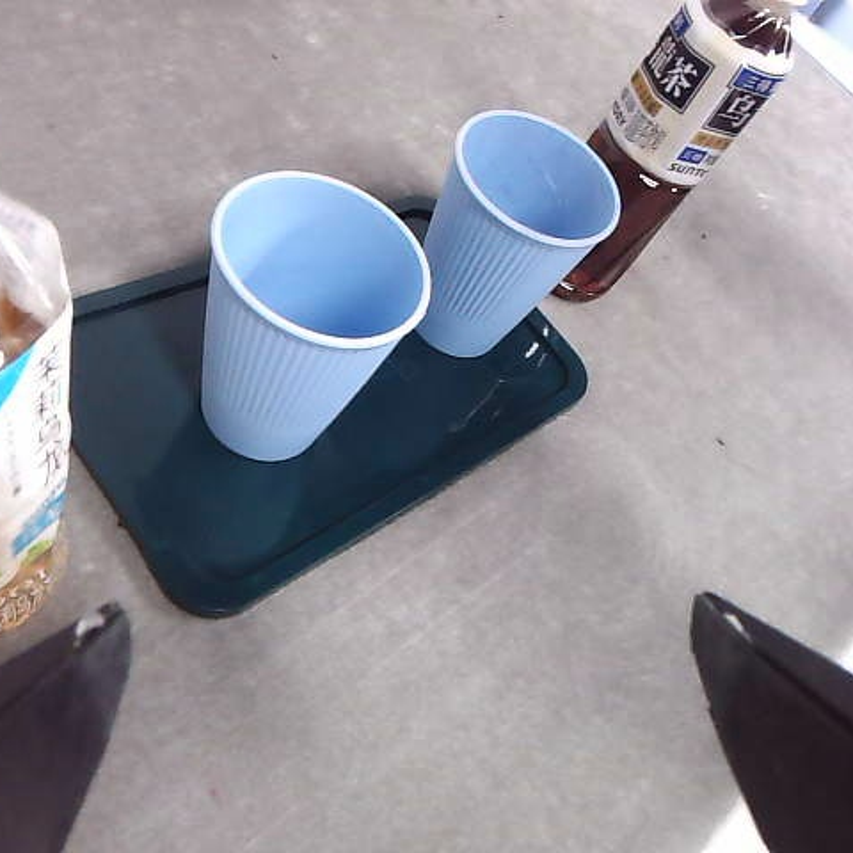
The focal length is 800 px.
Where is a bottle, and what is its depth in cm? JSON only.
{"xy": [717, 63], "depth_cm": 37.3}
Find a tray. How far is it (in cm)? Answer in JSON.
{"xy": [224, 525], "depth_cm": 34.7}
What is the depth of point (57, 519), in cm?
26.1
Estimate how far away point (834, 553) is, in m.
0.478
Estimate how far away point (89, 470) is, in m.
0.341
